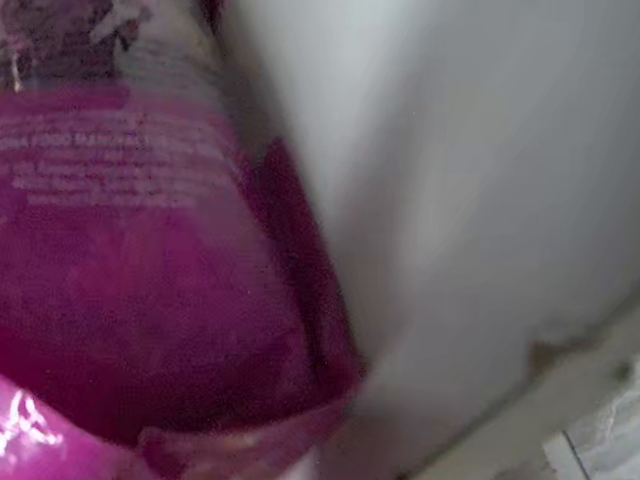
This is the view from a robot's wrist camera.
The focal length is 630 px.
- How much distance separates the camera from pixel 544,467 in millimeters? Number only.
= 296
- need distance pixel 212,277 to pixel 544,467
Measure in millimeters. Number only.
= 244
- Give the depth of pixel 87,171 relative to the camera. Measure in millimeters. Number only.
= 88
- At what distance from the camera does pixel 538,140 appear in millimeters? Number only.
= 67
- Work out how far pixel 415,3 is from the camera's viewpoint. Measure in millimeters. Number only.
= 83
- For this photo, is pixel 159,65 or pixel 492,379 closer to the camera?
= pixel 492,379
- Please give distance of pixel 159,65 from pixel 415,3. Measure in millimeters. Number only.
= 48
